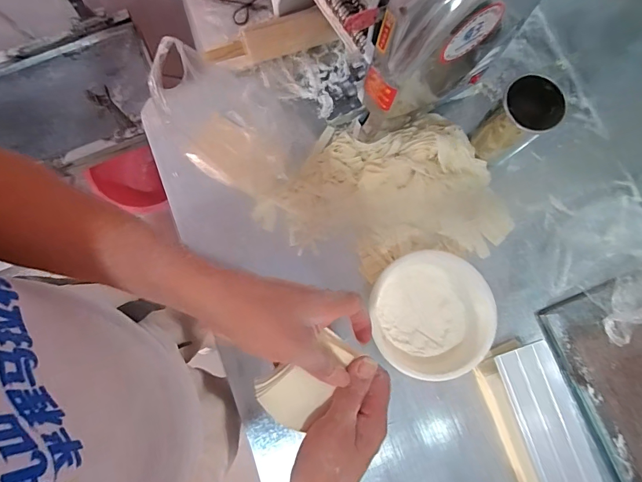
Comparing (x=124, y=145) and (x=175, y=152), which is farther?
(x=124, y=145)

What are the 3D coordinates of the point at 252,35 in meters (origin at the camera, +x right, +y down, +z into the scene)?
(-0.123, -0.371, 0.699)

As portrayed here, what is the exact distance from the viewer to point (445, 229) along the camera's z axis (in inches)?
26.98

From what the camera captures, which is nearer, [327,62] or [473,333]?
[473,333]

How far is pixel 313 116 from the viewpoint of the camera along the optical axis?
28.40 inches

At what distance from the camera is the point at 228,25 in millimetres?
765

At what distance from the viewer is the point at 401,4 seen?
0.370 m

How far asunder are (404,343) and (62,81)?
1089 mm

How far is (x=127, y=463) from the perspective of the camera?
12.60 inches

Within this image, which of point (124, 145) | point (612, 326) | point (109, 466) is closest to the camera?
point (109, 466)

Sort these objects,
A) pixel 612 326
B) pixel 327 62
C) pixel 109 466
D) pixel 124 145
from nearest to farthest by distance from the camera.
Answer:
pixel 109 466 → pixel 612 326 → pixel 327 62 → pixel 124 145

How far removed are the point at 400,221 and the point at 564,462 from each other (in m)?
0.475

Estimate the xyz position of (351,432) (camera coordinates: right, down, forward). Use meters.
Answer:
(0.025, 0.159, 0.323)

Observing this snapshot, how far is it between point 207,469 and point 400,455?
30.2 centimetres

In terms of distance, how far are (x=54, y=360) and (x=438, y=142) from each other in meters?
0.574

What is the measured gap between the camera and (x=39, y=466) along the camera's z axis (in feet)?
0.721

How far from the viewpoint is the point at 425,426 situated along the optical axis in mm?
635

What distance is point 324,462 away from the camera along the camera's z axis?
320mm

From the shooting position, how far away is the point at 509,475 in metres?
0.616

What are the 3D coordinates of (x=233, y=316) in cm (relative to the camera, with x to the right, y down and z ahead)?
(-6.4, 5.4, 28.1)

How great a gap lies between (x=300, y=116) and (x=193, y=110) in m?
0.191

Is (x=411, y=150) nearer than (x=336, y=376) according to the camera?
No

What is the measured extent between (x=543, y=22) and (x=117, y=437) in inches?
36.78
